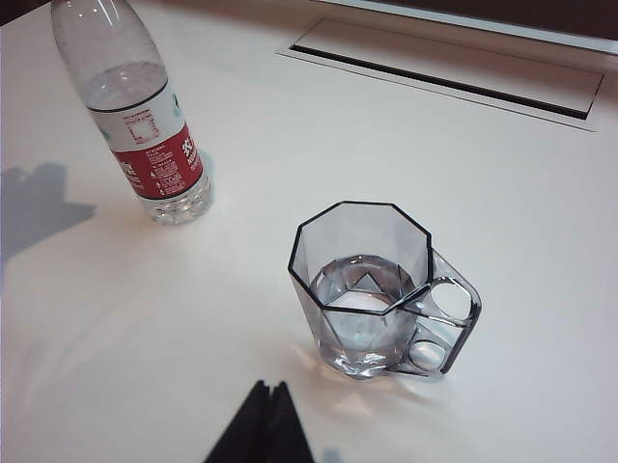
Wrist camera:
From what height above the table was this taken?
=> Approx. 294 mm
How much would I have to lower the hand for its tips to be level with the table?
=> Approx. 198 mm
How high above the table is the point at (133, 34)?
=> Approx. 164 mm
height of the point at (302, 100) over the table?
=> Approx. 0 mm
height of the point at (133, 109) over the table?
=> Approx. 124 mm
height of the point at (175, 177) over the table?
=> Approx. 54 mm
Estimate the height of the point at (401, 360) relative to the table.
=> Approx. 17 mm
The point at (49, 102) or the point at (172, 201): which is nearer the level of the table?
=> The point at (49, 102)
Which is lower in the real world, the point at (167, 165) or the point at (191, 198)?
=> The point at (191, 198)
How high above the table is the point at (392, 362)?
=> Approx. 18 mm
